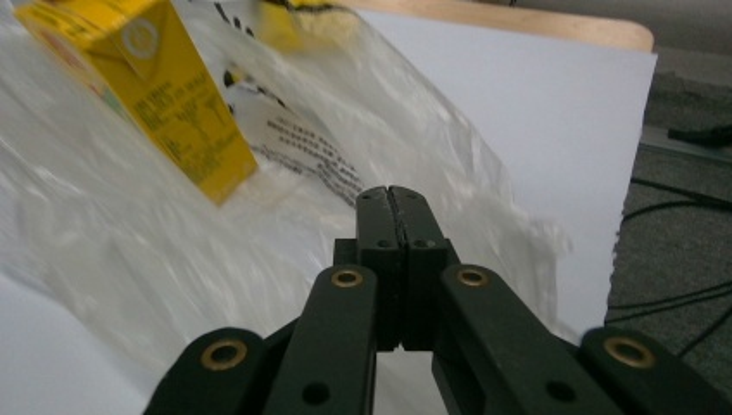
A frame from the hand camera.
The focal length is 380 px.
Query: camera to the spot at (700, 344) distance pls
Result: I'd estimate 78.5 centimeters.
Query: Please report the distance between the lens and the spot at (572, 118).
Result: 22.8 centimeters or so.
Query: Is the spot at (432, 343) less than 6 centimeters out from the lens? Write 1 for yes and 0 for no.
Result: 0
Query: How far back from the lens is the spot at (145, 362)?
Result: Approximately 17.1 centimeters.
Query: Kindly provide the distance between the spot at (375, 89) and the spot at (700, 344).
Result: They're about 95.8 centimeters apart.
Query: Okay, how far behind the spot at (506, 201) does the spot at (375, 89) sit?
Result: Roughly 4.7 centimeters.
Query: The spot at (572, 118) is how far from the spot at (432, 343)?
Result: Close to 20.2 centimeters.
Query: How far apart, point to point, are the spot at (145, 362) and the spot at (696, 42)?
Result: Just about 184.2 centimeters.
